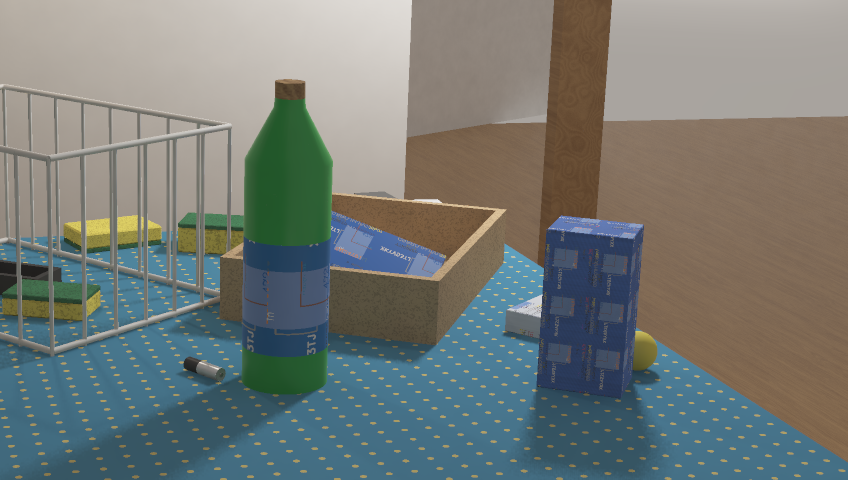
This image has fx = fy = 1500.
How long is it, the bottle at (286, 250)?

~0.32 meters

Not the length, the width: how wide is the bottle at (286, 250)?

~0.09 meters

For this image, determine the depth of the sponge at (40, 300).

~1.71 meters

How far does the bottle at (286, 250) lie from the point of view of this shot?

~1.47 meters

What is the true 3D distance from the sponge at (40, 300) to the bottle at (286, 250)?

~0.39 meters

